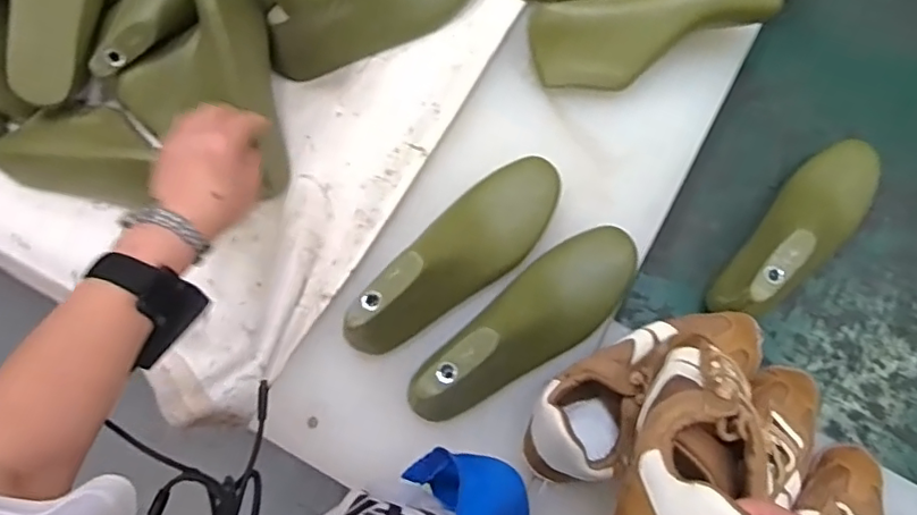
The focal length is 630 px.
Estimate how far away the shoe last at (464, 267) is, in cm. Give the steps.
Opposite edges: (357, 350), (556, 168)
Physical size ≈ 23.8 cm
Apparent size = √((556 - 357)² + (350 - 168)²) = 270 px
Distance from the camera = focal length × physical size / apparent size = 630 × 23.8 / 270 = 55.5 cm
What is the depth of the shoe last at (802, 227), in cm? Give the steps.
Opposite edges: (868, 143), (741, 311)
Physical size ≈ 20.4 cm
Apparent size = √((868 - 741)² + (311 - 143)²) = 211 px
Distance from the camera = focal length × physical size / apparent size = 630 × 20.4 / 211 = 60.9 cm
